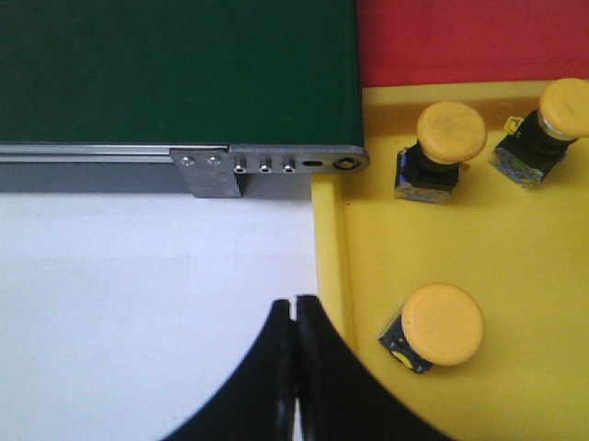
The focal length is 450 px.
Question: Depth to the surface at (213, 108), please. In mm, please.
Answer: Depth: 264 mm.

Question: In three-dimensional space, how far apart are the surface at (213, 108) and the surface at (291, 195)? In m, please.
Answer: Approximately 0.089 m.

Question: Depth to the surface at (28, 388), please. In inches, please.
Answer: 11.0 in, roughly.

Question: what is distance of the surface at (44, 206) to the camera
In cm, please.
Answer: The surface at (44, 206) sits about 32.2 cm away.

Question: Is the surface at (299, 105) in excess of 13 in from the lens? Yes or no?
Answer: no

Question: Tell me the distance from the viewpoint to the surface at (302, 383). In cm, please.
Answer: Approximately 9.2 cm.

